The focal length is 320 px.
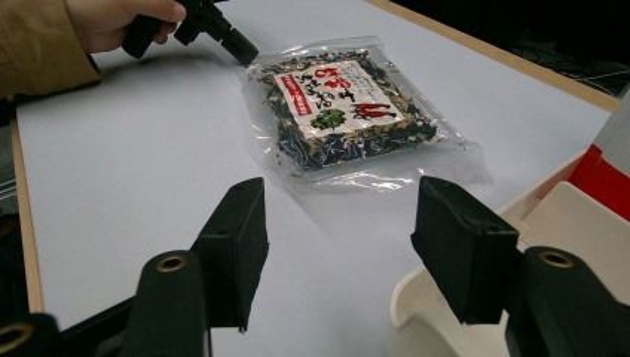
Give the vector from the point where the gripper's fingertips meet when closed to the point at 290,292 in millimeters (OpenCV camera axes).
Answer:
(-24, 67, 97)

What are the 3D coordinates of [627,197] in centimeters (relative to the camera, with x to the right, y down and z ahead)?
(18.2, 1.1, 18.7)

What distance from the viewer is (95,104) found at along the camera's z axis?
0.349 metres

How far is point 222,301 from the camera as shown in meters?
0.071

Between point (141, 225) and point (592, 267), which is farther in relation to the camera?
point (141, 225)

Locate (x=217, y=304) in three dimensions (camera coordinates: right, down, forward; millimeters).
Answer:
(-21, 28, 71)

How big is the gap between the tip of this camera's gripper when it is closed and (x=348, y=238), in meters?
0.129

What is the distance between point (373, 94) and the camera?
33.1 centimetres

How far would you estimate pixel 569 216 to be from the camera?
0.190 m

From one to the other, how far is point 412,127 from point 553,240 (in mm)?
141

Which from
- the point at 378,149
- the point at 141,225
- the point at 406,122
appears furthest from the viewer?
the point at 406,122

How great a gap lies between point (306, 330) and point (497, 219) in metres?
0.152

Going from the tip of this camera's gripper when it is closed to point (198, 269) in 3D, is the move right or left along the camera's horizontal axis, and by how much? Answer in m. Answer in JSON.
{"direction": "left", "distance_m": 0.032}

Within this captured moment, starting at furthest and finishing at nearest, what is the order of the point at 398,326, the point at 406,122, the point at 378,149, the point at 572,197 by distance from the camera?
the point at 406,122, the point at 378,149, the point at 572,197, the point at 398,326

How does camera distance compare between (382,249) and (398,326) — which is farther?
(382,249)

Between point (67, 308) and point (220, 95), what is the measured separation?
23.9cm

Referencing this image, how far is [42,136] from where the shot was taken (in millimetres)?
317

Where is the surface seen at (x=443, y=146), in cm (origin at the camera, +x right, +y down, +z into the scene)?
(11.1, -2.8, 27.8)

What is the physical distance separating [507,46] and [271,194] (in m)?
2.022

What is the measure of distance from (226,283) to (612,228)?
8.19 inches

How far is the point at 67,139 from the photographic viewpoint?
31.4 cm

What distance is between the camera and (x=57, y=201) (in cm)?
26.3

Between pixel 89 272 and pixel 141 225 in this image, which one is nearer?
pixel 89 272

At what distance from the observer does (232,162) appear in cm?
28.8

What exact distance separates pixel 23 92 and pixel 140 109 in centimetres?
13.2

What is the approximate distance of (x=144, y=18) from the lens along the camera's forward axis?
1.134 ft

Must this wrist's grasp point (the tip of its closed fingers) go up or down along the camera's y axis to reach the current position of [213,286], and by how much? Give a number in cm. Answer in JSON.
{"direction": "down", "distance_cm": 1.7}
